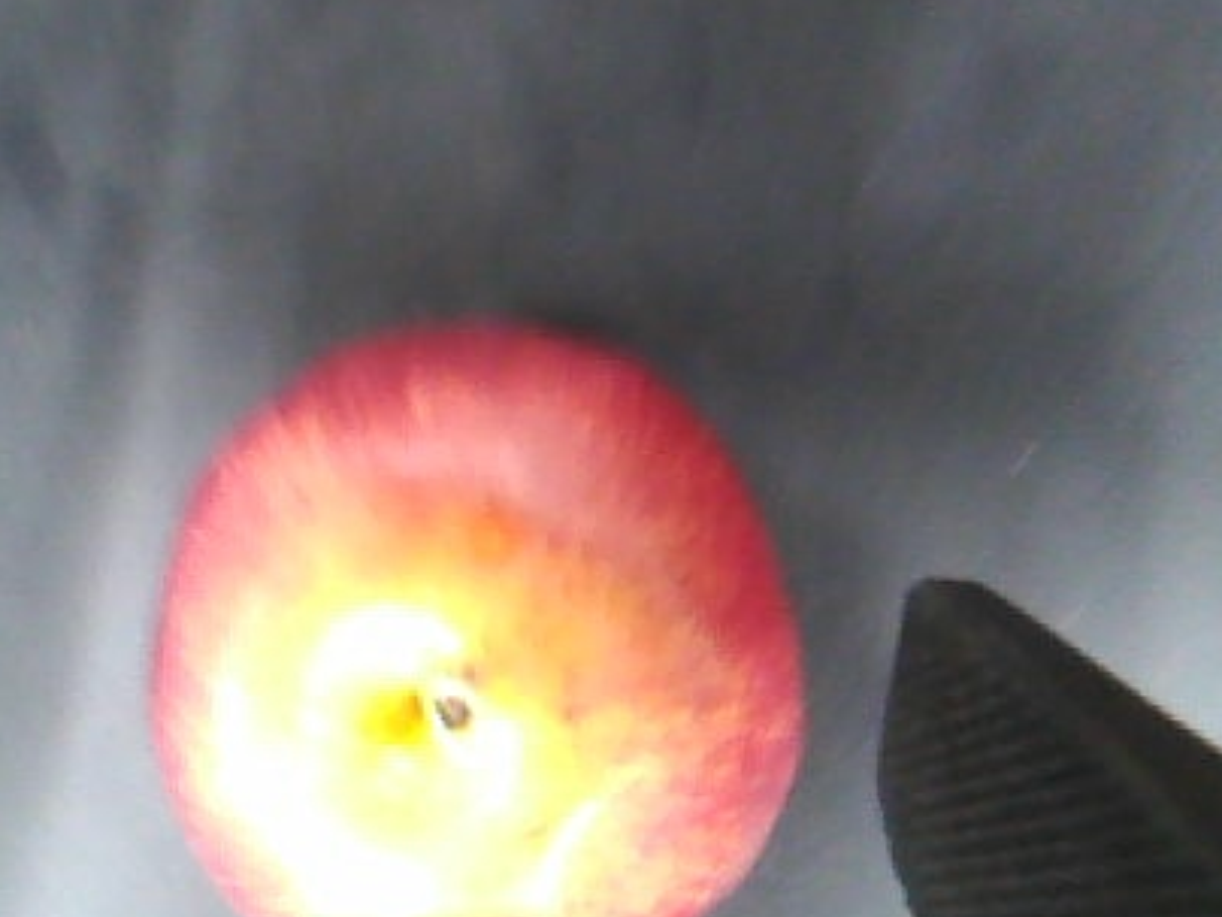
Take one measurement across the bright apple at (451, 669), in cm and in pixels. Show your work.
Actual size ≈ 6.9 cm
Edge pixels: (151, 707), (793, 627)
Size in the image = √((793 − 151)² + (707 − 627)²) = 647 px
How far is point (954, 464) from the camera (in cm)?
19.8
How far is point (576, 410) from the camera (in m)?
0.162
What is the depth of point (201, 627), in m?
0.156
